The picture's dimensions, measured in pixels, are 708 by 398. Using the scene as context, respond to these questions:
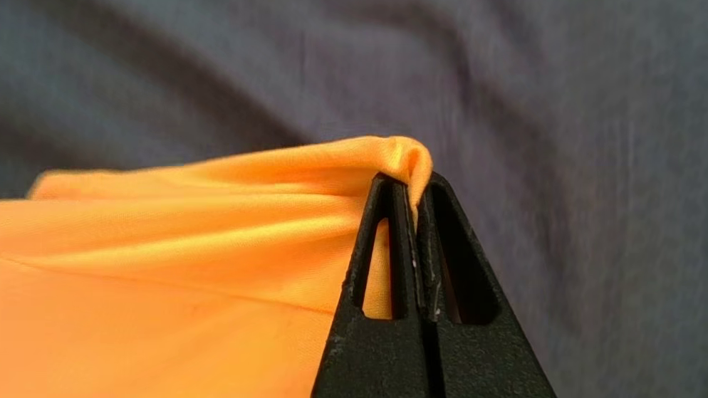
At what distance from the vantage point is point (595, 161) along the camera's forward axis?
0.514ft

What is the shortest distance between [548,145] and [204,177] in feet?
0.389

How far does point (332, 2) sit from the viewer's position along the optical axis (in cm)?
16.2

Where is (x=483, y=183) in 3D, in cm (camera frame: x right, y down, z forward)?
(4.6, -0.6, 16.0)

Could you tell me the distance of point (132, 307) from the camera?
146 millimetres

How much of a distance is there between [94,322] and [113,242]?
0.026 meters

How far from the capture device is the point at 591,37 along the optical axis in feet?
0.512

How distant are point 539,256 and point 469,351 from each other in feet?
0.313

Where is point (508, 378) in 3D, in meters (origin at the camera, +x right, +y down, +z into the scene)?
(0.025, 0.029, 0.072)

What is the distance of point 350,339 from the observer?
80 mm

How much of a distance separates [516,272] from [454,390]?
3.94 inches

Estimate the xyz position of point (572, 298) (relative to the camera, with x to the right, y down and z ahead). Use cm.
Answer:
(7.8, 3.6, 16.0)

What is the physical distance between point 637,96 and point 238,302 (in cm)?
15.2

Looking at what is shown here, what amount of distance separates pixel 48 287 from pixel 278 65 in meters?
0.106

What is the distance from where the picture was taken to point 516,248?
0.525ft

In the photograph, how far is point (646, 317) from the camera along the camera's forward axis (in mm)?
158

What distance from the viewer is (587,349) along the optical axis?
16.1cm

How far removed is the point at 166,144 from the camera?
0.172 m
